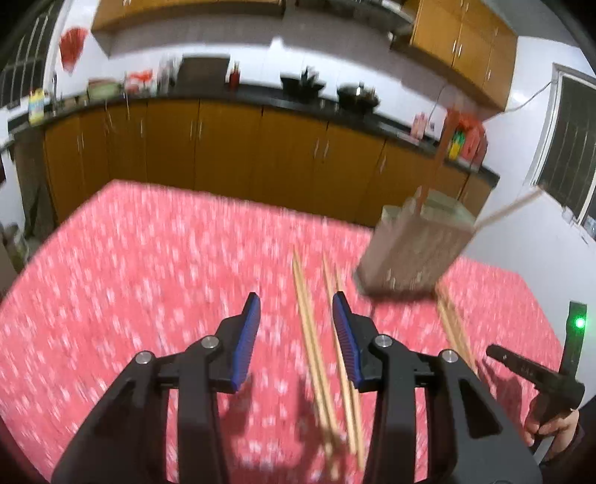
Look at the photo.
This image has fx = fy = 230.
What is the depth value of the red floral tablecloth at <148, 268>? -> 24.0cm
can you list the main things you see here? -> there are thin wooden sticks, a container with sticks in it, a patterned table covering, a kitchen counter with cabinets and cookware, a window, and a hand holding a black device.
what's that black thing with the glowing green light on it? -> it's a black handheld device, maybe another gripper, being held by someone at the right edge.
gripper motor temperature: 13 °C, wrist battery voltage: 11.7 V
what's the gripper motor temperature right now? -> the gripper motor is at 13 °C.
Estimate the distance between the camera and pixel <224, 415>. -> 14.4cm
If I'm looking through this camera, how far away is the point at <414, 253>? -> 24.3cm
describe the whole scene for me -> it's a kitchen seen through a wide-angle camera, with a pink and white patterned table in front and a curved dark counter over wooden cabinets behind it. a few thin wooden sticks lie on the table near a greyish container, and two black gripper fingers with blue pads reach in from the bottom. on the right, someone's hand holds a black device with a green light.
